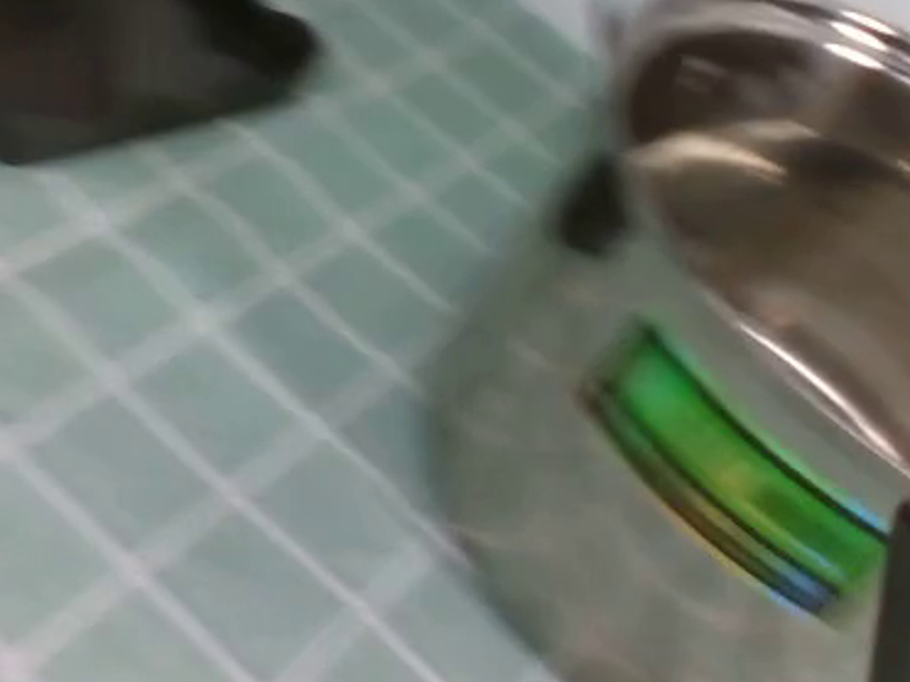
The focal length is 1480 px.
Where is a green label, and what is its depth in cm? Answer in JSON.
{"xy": [786, 528], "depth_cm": 34.8}
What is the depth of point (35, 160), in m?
0.450
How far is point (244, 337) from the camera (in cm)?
44.1
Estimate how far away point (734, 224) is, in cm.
50.1
